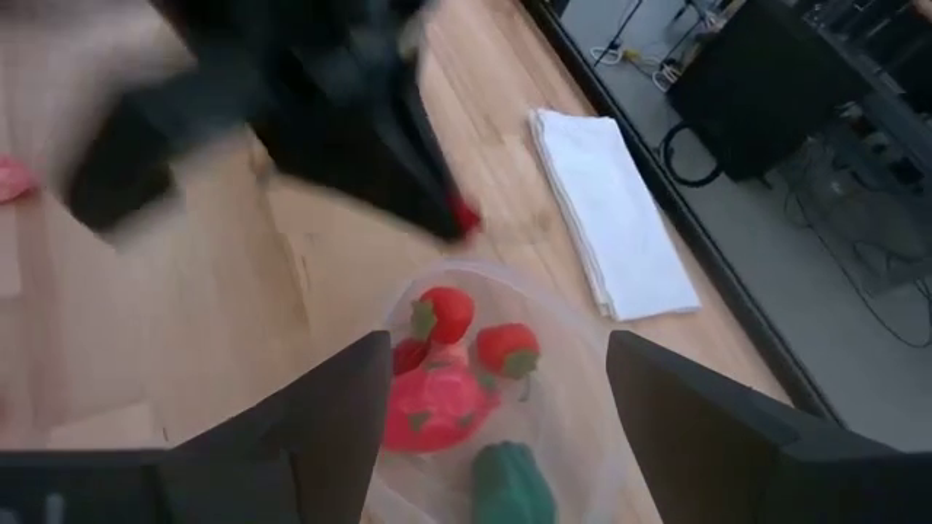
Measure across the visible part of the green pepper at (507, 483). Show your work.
Actual span ~ 4.2 cm
Opposite edges: (472, 483), (546, 483)
Span in pixels = 546 - 472 = 74 px
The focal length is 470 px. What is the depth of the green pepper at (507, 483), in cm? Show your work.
Distance from the camera = focal length * actual span / span in pixels = 470 * 4.2 / 74 = 26.7 cm
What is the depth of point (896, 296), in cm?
221.0
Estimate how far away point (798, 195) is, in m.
2.351
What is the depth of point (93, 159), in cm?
9.9
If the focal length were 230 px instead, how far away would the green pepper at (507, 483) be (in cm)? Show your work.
Distance from the camera = focal length * actual span / span in pixels = 230 * 4.2 / 74 = 13.1 cm
